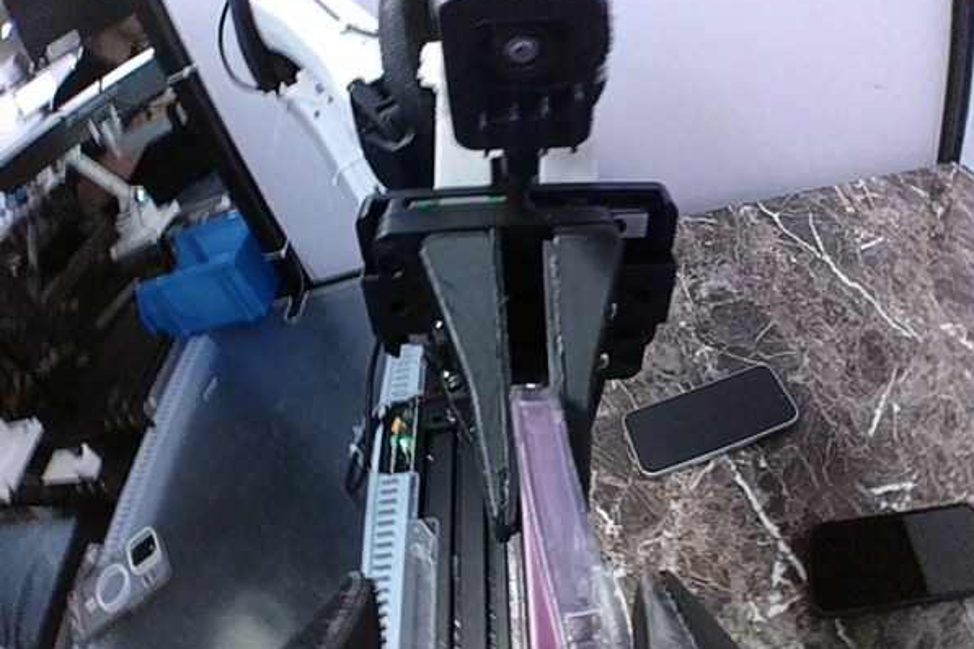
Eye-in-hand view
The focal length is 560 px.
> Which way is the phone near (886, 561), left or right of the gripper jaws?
right
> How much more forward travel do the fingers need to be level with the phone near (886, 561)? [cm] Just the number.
14.6
